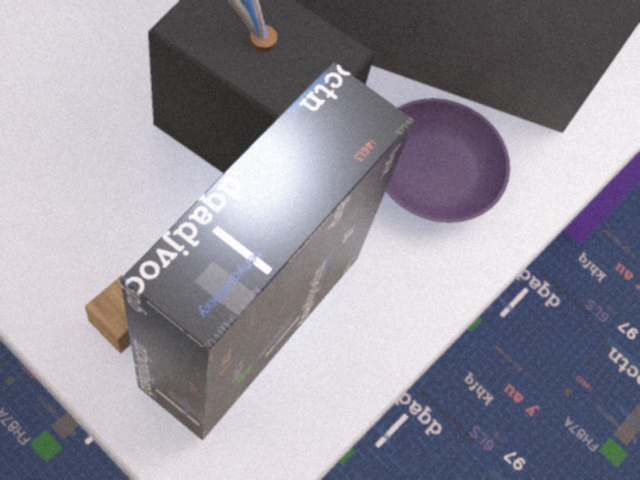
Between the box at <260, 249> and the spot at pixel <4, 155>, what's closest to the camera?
The box at <260, 249>.

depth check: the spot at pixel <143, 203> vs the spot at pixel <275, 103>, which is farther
The spot at pixel <143, 203>.

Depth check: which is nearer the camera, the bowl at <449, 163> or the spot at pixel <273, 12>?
The spot at pixel <273, 12>.

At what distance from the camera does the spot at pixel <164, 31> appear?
Approx. 629mm.

